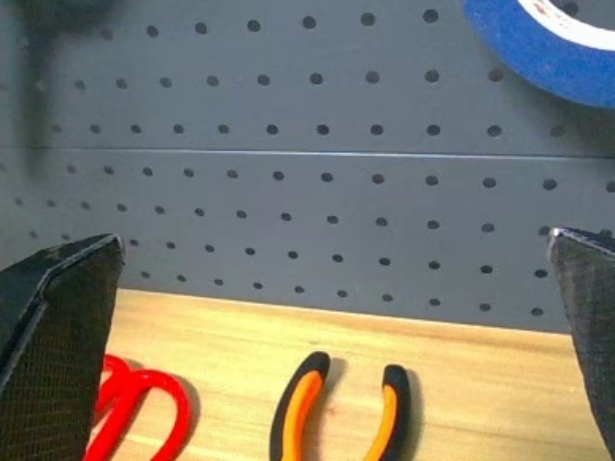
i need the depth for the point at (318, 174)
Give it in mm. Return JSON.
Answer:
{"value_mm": 302}
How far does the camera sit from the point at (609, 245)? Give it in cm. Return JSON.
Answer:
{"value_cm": 9.0}
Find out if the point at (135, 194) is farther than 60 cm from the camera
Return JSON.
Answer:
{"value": false}
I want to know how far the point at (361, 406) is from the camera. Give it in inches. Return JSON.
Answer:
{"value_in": 11.4}
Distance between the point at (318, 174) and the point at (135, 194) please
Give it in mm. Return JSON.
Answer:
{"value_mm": 107}
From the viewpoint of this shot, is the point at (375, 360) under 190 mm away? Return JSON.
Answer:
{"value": false}
